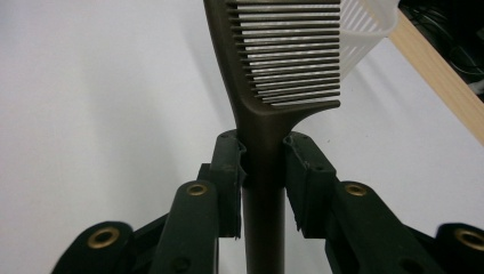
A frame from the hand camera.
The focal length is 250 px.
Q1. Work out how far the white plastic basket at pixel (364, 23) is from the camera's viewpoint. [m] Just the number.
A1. 0.200

